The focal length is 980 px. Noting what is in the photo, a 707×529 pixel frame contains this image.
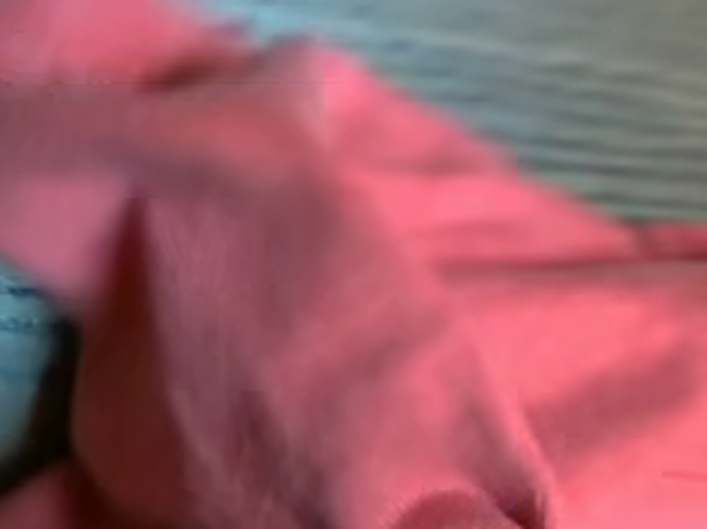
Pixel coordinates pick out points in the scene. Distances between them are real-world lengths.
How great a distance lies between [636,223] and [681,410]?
0.036 meters

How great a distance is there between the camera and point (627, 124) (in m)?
0.178

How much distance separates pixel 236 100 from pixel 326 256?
0.084 ft

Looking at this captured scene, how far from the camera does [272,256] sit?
0.430 ft

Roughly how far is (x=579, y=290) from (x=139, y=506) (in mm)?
78

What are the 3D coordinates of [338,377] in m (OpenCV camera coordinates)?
(-0.001, 0.015, 0.129)

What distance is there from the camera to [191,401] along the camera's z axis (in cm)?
12.9

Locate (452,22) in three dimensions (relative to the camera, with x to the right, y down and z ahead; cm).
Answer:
(1.7, -4.0, 16.2)

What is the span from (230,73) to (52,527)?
0.215 ft

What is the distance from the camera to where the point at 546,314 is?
0.530 feet

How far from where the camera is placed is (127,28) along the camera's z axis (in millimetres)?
138

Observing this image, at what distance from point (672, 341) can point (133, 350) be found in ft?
0.308

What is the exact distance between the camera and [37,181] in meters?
0.130

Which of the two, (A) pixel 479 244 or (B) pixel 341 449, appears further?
(A) pixel 479 244

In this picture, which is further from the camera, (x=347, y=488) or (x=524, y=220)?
(x=524, y=220)

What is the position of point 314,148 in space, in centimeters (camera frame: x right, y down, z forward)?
(-0.5, -1.6, 13.9)

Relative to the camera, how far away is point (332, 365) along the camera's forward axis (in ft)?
0.424

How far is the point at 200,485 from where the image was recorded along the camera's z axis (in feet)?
0.426

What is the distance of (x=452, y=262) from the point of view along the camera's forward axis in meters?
0.158

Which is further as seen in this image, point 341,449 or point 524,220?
point 524,220

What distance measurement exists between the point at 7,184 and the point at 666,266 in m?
0.111
